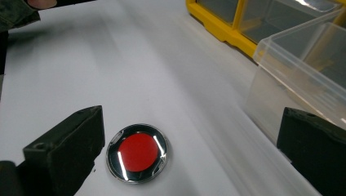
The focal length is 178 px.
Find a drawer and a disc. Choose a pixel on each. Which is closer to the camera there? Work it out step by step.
Drawer: at (302, 69), depth ≈ 11.4 cm
Disc: at (137, 152), depth ≈ 17.9 cm
Comparison: 11.4 < 17.9
Closer: drawer
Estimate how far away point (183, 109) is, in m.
0.217
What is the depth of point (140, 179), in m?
0.163
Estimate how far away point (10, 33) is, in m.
0.341
